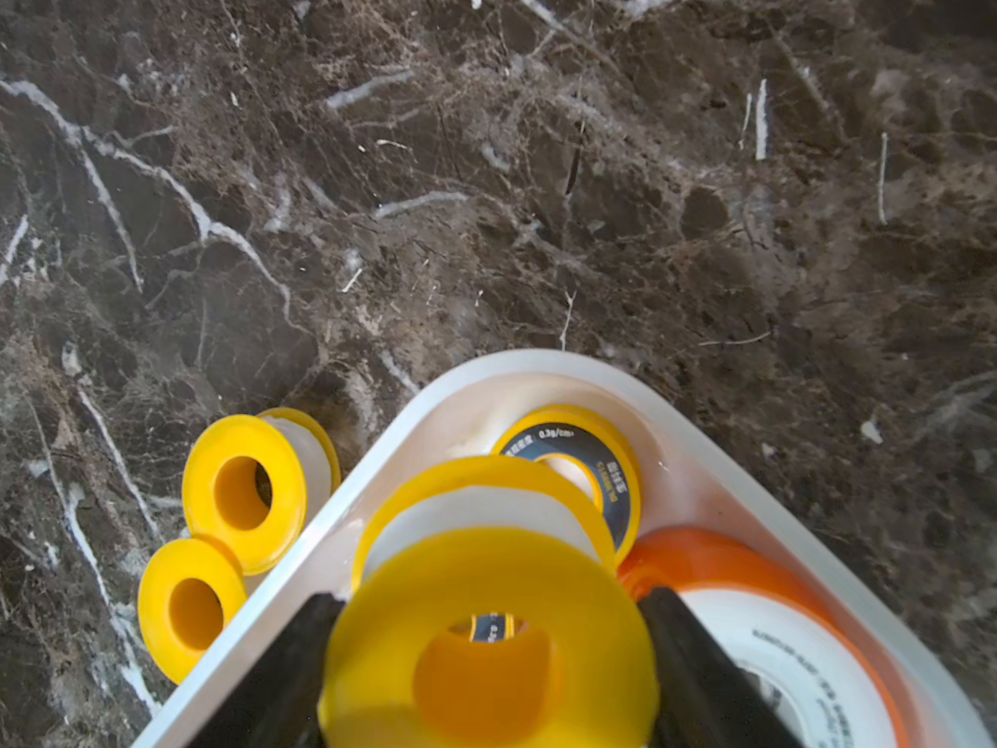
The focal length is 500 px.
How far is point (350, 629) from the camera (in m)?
0.078
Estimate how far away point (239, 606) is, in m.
0.195
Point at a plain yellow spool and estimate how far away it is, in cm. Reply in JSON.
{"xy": [540, 704], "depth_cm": 8.7}
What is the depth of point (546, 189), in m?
0.195
